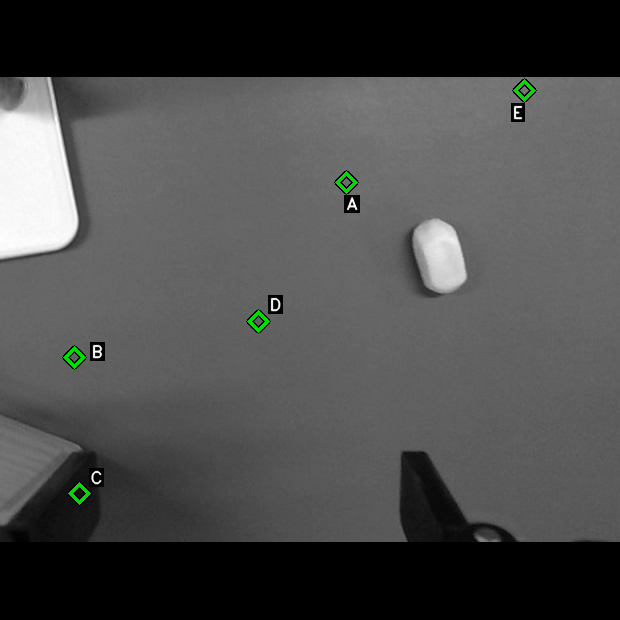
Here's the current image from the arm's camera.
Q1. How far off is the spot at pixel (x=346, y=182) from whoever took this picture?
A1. It's about 560 mm away.

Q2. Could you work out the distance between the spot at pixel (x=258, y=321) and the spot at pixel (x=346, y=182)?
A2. About 183 mm apart.

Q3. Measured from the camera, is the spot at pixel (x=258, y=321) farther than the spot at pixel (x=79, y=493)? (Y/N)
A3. Y

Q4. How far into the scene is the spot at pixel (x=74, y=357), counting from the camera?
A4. That's 579 mm.

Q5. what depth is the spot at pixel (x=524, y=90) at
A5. 552 mm from the camera.

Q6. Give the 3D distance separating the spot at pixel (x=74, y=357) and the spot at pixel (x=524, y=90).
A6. It's about 581 mm.

